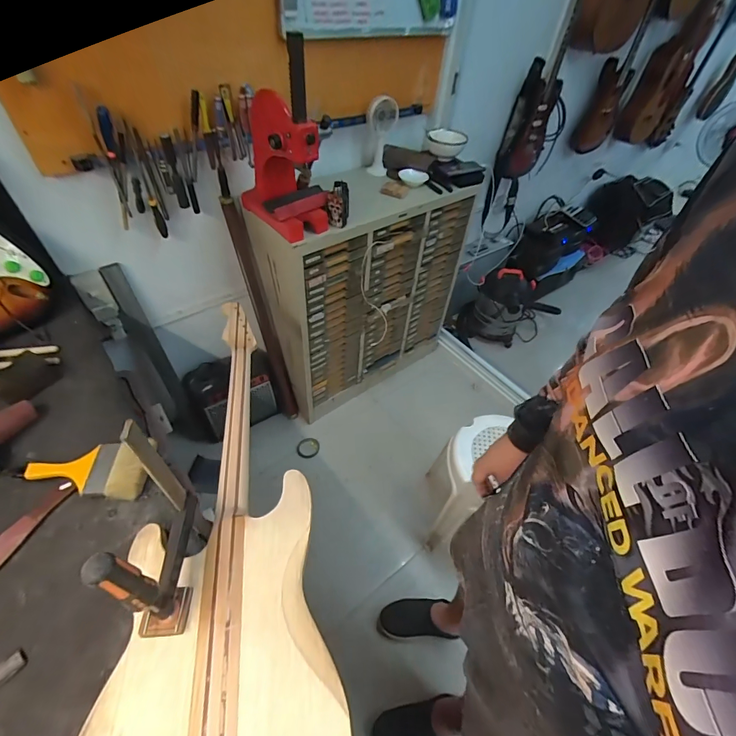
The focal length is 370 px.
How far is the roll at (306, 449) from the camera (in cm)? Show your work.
Opposite edges: (295, 448), (319, 448)
True size parallel to the image plane ≈ 10.2 cm
Size in pixels = 319 - 295 = 24 px
Depth = focal length · true size / size in pixels = 370 · 10.2 / 24 = 157.2 cm
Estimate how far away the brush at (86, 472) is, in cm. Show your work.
Opposite edges: (26, 464), (146, 482)
True size parallel to the image plane ≈ 21.7 cm
Size in pixels = √((146 - 26)² + (482 - 464)²) = 121 px
Depth = focal length · true size / size in pixels = 370 · 21.7 / 121 = 66.4 cm
